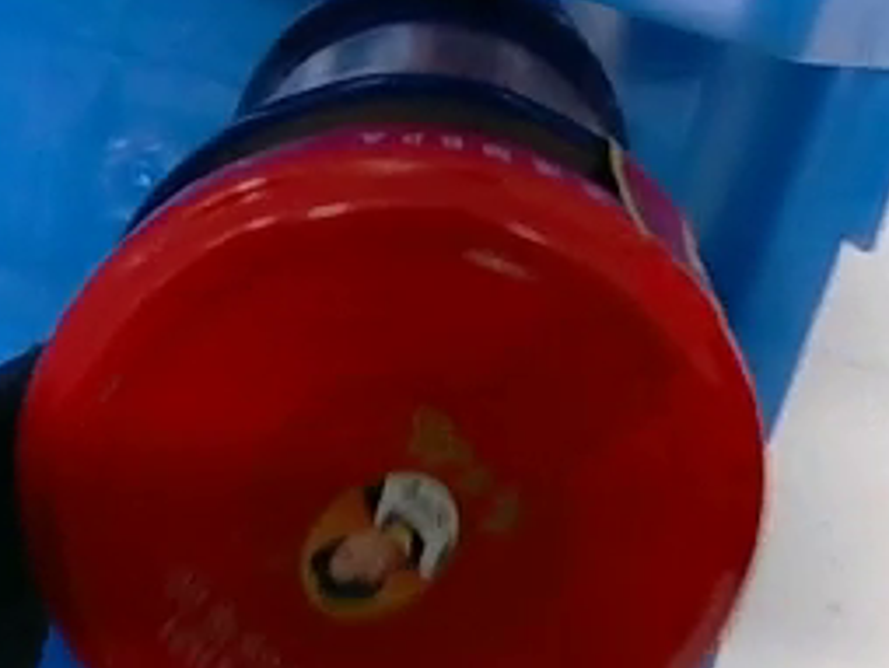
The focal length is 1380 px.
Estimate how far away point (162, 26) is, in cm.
24.0
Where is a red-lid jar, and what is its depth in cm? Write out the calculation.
Pixel: (393, 442)
Endpoints: (152, 213), (708, 655)
Size in the image = √((708 − 152)² + (655 − 213)²) = 710 px
True size ≈ 6.3 cm
Depth = focal length × true size ÷ size in the image = 1380 × 6.3 ÷ 710 = 12.2 cm
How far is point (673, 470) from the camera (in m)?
0.118
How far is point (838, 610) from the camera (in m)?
0.284
